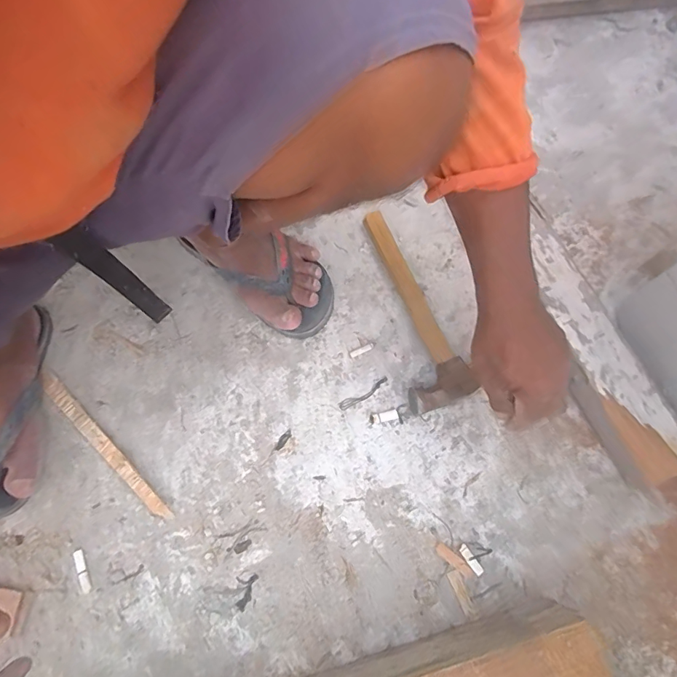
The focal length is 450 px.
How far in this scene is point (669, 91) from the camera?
2.235 feet

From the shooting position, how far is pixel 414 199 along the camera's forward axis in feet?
1.99

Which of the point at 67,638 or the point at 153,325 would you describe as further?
the point at 153,325

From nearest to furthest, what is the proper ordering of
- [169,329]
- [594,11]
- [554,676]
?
[554,676] → [169,329] → [594,11]

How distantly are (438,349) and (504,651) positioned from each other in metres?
0.28

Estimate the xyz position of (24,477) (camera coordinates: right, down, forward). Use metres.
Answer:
(-0.319, 0.141, 0.452)

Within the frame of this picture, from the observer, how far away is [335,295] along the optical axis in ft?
1.83

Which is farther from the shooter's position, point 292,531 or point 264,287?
point 264,287

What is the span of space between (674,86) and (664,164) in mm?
156

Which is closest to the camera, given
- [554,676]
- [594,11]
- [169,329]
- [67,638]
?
[554,676]

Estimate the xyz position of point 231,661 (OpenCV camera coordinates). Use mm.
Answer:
(-102, 307, 424)

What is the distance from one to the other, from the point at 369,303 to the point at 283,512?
26.3 centimetres

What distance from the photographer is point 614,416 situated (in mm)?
469

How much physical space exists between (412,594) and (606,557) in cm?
20.6

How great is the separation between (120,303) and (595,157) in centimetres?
67.8

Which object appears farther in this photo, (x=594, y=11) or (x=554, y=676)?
(x=594, y=11)

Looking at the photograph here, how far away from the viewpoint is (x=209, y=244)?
0.51 m

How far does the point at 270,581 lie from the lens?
448 millimetres

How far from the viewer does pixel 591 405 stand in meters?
0.49

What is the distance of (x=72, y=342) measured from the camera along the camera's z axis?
21.09 inches

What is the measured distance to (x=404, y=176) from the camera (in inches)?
9.07

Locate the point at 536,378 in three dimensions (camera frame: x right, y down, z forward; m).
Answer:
(0.161, 0.032, 0.362)

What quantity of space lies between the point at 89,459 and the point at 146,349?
5.30 inches
